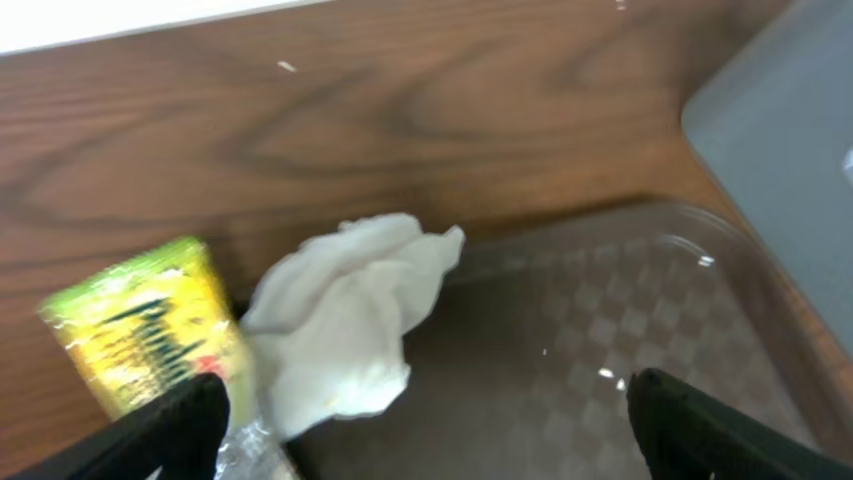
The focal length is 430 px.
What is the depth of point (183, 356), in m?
0.173
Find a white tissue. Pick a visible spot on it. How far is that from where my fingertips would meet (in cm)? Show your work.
Where the fingertips would meet: at (425, 394), depth ≈ 9.5 cm
White tissue: at (348, 292), depth ≈ 18.2 cm
Forward = object depth - fingertip depth = 18.2 - 9.5 = 8.7 cm
Right of the fingertips ≈ -3.3 cm
Down from the fingertips ≈ -1.2 cm
Distance = sqrt(forward^2 + right^2 + down^2) = sqrt(8.7^2 + (-3.3)^2 + (-1.2)^2) = 9.4 cm
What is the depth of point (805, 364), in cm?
20.6
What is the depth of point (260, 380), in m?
0.174
